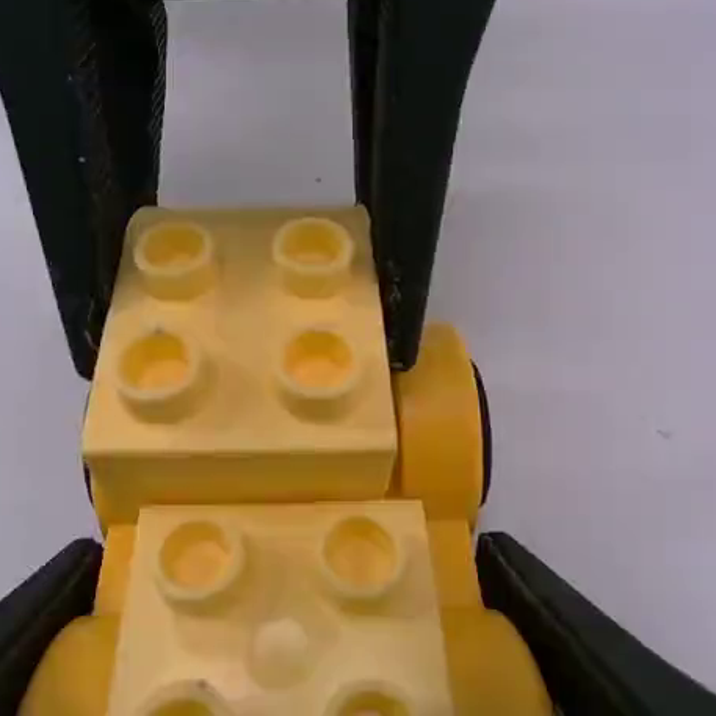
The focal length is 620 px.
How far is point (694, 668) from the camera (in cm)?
8.9
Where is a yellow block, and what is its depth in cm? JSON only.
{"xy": [281, 610], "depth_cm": 6.0}
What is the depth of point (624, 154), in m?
0.165
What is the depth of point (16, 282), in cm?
14.4
